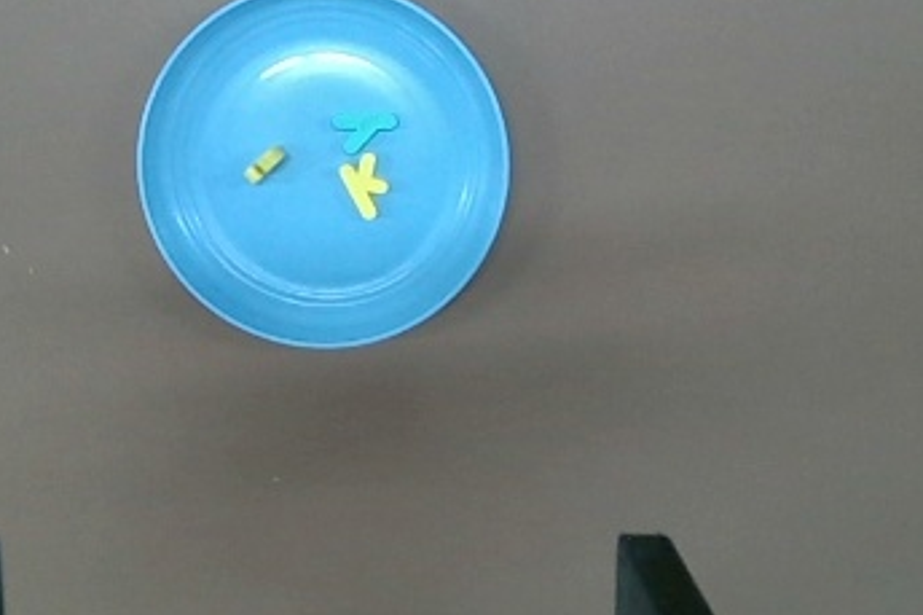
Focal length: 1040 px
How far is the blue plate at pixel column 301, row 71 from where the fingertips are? Close to 416 millimeters.
